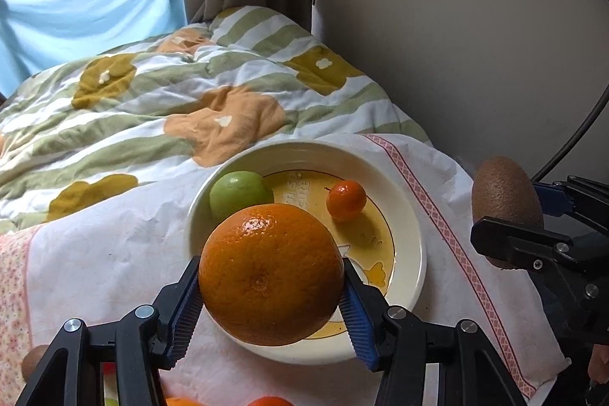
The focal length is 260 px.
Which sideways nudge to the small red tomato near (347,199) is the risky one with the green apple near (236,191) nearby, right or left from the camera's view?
Left
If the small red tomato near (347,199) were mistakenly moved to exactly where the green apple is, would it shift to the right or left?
Left
